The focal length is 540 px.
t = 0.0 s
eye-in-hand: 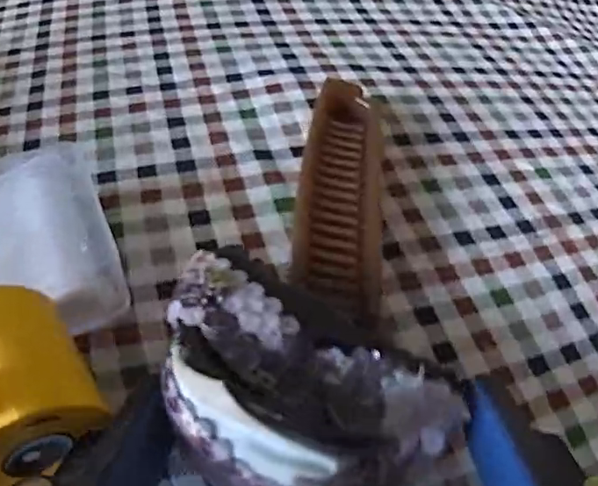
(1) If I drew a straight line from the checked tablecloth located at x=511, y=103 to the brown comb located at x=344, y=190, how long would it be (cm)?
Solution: about 12.6 cm
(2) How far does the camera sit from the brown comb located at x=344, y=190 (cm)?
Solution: about 15.7 cm
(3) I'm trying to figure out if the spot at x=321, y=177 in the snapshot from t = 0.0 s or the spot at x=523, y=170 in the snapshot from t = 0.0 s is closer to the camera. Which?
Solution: the spot at x=321, y=177 in the snapshot from t = 0.0 s
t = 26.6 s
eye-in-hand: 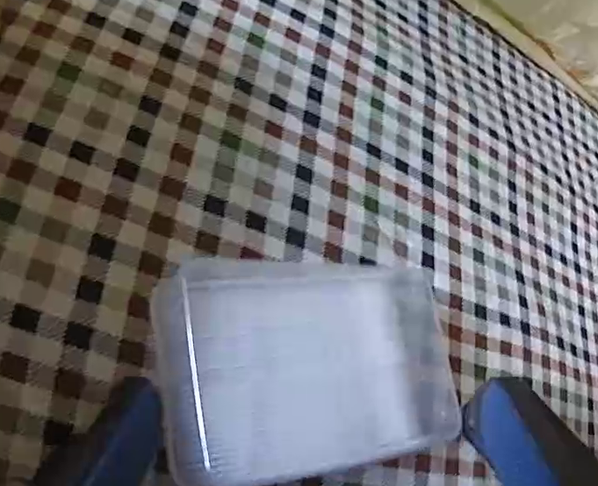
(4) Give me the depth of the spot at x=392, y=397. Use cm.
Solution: about 12.8 cm
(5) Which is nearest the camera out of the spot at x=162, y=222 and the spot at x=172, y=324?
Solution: the spot at x=172, y=324
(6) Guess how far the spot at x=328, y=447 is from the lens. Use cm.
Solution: about 11.5 cm
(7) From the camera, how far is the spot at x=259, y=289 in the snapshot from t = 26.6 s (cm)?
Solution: about 12.7 cm
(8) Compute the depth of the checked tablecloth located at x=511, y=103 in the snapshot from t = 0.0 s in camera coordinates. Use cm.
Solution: about 23.2 cm
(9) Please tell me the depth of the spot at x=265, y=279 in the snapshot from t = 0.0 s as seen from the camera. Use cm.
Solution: about 11.5 cm
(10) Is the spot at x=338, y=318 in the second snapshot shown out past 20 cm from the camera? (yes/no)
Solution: no
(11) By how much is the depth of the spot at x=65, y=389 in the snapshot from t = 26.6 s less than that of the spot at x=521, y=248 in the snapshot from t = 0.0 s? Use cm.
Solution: 5.8 cm
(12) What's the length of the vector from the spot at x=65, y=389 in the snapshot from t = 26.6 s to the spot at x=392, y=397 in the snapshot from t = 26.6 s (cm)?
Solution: about 7.9 cm
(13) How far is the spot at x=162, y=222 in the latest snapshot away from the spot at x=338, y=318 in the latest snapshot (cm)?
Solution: about 5.4 cm
